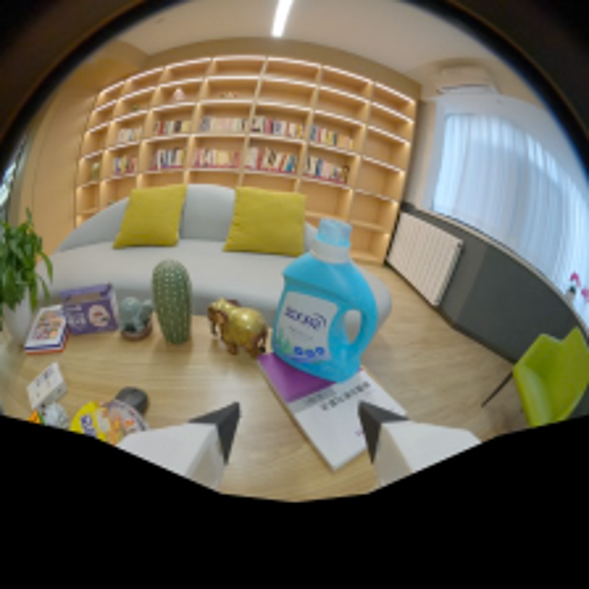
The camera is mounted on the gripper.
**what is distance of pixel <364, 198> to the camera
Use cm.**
256.5

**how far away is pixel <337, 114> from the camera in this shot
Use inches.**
69.6

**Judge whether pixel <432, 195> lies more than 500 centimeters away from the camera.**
no

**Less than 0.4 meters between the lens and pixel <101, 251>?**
no

